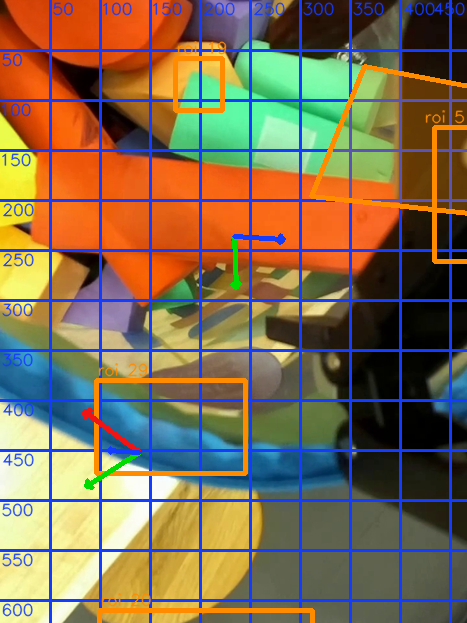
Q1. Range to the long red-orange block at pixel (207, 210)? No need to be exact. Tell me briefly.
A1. The camera is 183 millimeters from the long red-orange block at pixel (207, 210).

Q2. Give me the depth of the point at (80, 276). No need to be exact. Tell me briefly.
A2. It's about 251 millimeters away.

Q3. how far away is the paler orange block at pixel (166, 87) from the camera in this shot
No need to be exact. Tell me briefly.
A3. That's 214 millimeters.

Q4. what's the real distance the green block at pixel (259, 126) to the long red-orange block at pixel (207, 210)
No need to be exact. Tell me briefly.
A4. Somewhere around 58 millimeters.

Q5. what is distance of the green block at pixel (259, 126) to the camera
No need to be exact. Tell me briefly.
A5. The green block at pixel (259, 126) sits about 211 millimeters away.

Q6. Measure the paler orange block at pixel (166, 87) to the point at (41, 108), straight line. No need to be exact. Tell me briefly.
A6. Approximately 60 millimeters.

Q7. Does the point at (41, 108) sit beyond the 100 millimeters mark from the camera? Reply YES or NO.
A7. YES

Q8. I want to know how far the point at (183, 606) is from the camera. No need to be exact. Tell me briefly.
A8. Approximately 882 millimeters.

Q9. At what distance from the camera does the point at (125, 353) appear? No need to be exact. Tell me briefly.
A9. I'd say 248 millimeters.

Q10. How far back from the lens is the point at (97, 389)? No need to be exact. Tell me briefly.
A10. Roughly 111 millimeters from the viewpoint.

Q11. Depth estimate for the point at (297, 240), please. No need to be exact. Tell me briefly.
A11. Around 185 millimeters.

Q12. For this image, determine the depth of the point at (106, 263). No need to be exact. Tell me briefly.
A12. It's 261 millimeters away.

